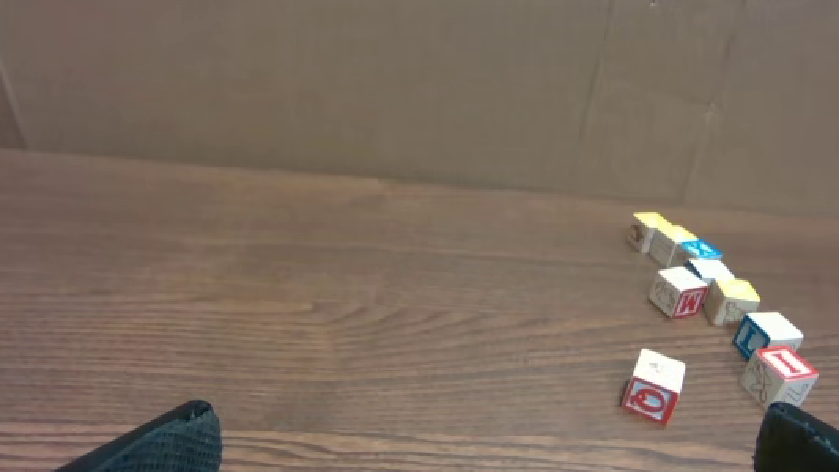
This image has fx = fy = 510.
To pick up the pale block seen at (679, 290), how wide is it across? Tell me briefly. Somewhere near 4.2 cm.
